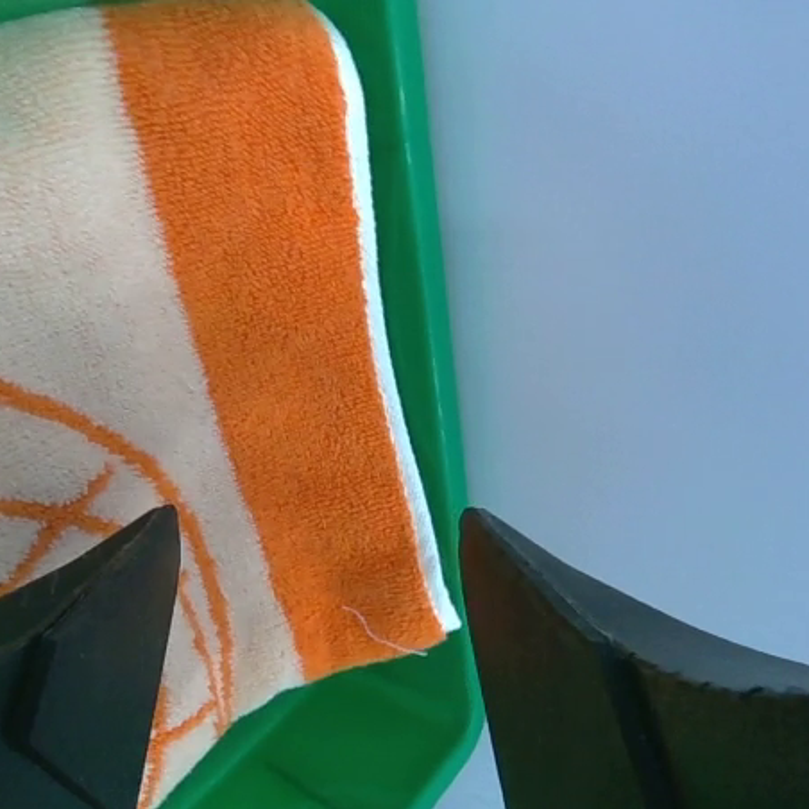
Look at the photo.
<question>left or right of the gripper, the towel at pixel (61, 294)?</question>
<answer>left</answer>
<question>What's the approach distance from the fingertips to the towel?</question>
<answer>3.0cm</answer>
